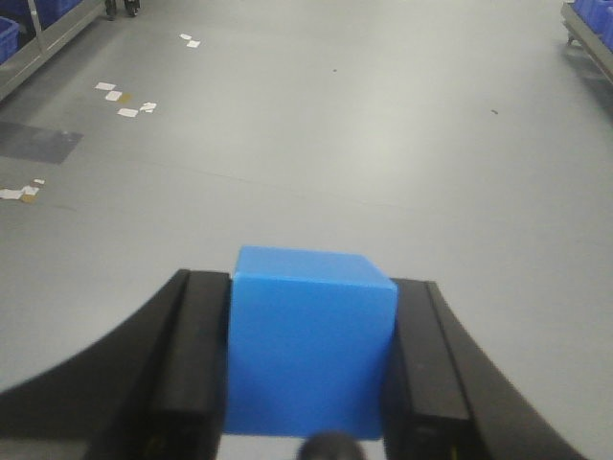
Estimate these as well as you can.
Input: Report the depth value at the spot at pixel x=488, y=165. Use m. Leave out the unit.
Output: 1.782
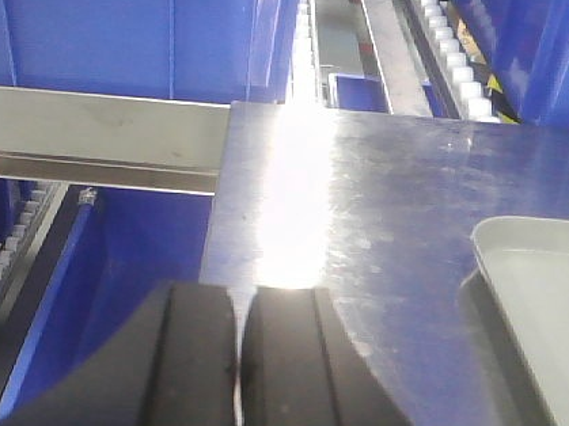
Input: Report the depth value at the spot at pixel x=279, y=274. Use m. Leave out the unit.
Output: 0.352
